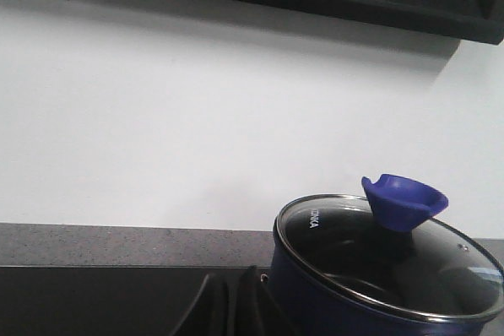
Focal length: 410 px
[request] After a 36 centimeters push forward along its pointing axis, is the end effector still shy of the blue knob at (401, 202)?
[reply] No
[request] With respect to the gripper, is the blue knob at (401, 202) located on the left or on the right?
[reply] Right
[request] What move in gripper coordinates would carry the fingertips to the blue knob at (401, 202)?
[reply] 11.5 centimeters to the right, 3.8 centimeters down and 16.2 centimeters forward
